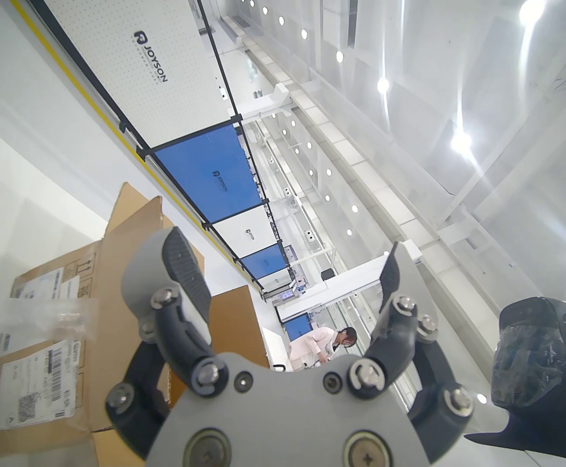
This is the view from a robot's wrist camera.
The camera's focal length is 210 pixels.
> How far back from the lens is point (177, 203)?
roughly 2.71 m
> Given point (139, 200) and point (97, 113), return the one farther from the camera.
point (97, 113)
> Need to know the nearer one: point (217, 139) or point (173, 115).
point (173, 115)
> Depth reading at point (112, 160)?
roughly 1.70 m
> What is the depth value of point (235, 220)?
roughly 3.52 m
